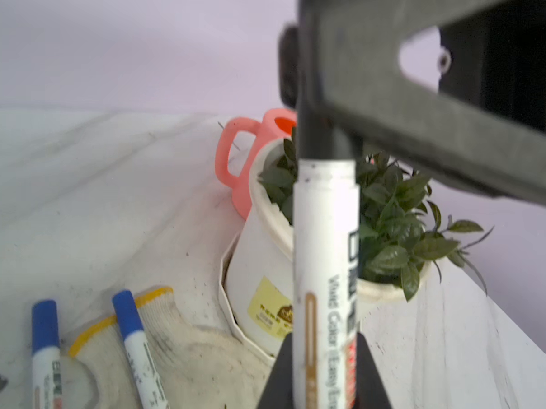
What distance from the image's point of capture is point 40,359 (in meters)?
0.233

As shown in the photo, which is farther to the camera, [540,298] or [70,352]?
[540,298]

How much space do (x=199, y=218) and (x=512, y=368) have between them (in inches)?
18.27

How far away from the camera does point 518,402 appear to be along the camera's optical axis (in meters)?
0.358

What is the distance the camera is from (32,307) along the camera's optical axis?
0.863ft

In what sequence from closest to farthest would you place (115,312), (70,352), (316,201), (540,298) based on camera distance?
(316,201)
(70,352)
(115,312)
(540,298)

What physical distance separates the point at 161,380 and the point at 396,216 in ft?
0.659

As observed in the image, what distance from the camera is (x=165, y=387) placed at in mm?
247

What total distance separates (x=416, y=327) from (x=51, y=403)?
14.09 inches

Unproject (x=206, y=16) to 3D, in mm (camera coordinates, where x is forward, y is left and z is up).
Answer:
(416, 86, 237)

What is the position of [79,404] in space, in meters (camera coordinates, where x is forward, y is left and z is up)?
(0.232, 0.120, -0.119)

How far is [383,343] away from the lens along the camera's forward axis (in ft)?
1.144

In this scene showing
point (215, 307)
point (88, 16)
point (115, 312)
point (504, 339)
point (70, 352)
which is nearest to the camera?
point (70, 352)

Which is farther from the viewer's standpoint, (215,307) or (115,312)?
(215,307)

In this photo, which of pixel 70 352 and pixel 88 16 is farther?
pixel 88 16

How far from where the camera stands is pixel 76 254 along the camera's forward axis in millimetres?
300

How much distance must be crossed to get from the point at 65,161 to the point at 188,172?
123 mm

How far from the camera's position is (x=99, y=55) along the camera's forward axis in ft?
1.280

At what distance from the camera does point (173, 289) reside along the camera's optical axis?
0.309 metres

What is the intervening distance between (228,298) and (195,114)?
1.039 feet

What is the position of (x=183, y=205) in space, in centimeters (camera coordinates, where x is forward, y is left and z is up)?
(38.0, 9.9, 0.1)

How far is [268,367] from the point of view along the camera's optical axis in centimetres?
28.3

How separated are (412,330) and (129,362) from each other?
309 mm
